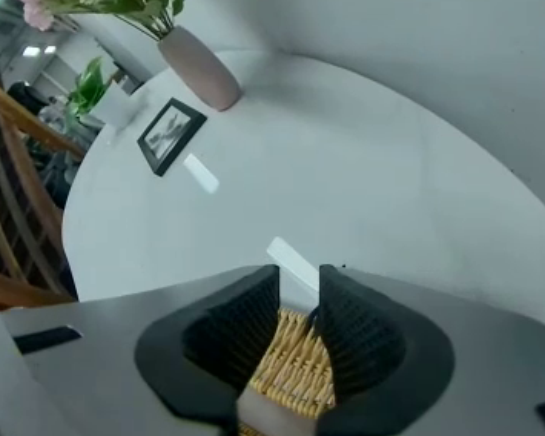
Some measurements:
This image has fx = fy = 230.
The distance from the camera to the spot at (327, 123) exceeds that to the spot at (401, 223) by 0.06 m.
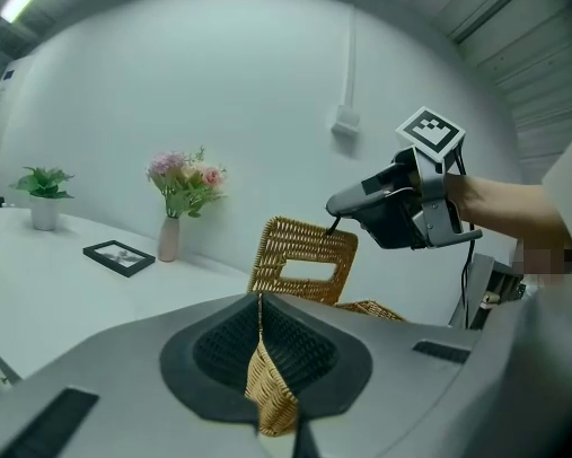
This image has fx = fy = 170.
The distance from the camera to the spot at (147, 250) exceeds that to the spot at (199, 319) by 0.36 m.
